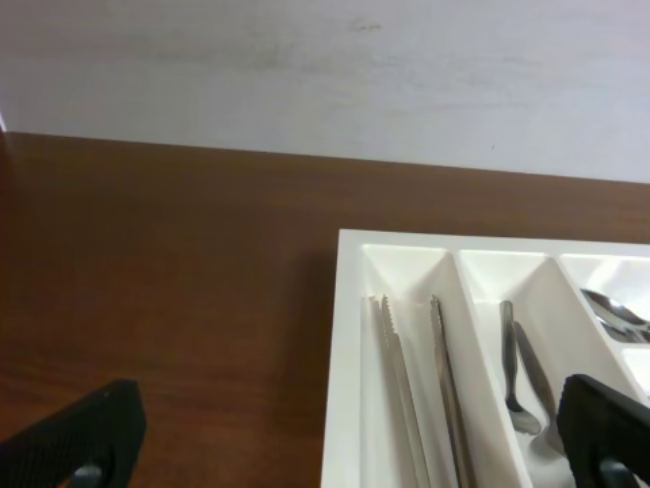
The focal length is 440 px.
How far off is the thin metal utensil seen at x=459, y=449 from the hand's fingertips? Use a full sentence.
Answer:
The thin metal utensil seen at x=459, y=449 sits 194 mm from the gripper's fingertips.
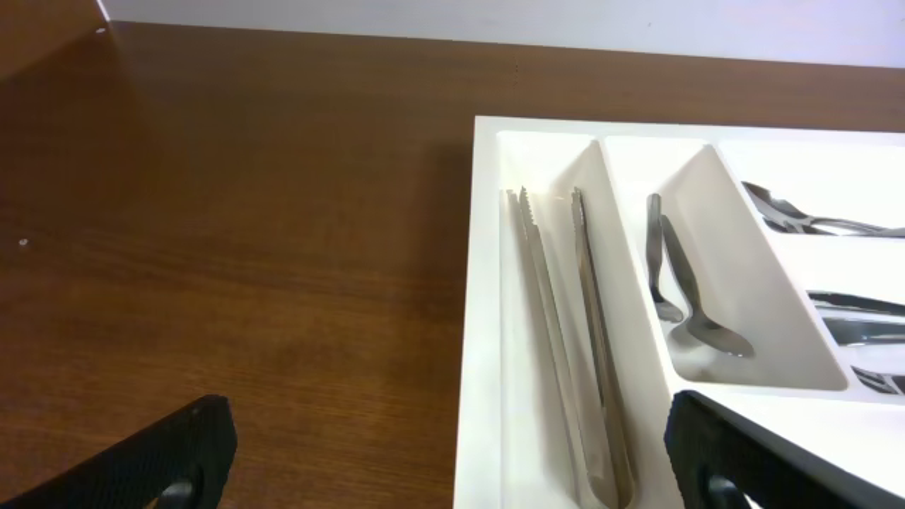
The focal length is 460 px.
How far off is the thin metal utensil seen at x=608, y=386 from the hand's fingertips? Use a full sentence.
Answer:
The thin metal utensil seen at x=608, y=386 sits 177 mm from the gripper's fingertips.
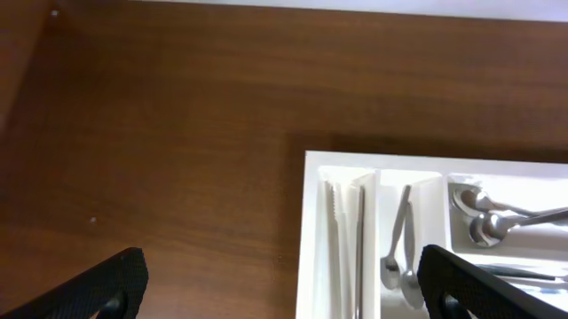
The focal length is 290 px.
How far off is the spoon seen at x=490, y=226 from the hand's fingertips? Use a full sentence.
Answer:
The spoon seen at x=490, y=226 sits 383 mm from the gripper's fingertips.
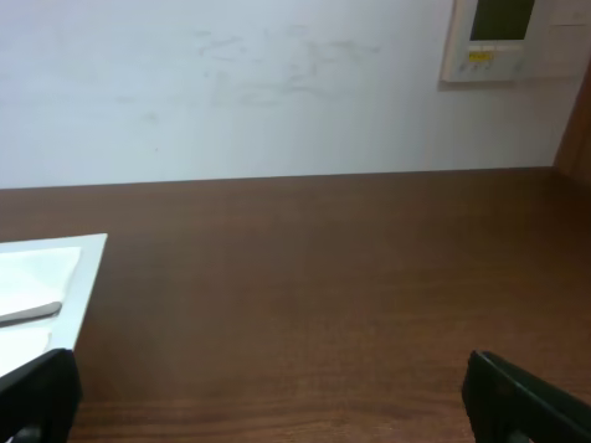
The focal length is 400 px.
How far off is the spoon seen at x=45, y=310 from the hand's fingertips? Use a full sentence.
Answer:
The spoon seen at x=45, y=310 sits 328 mm from the gripper's fingertips.
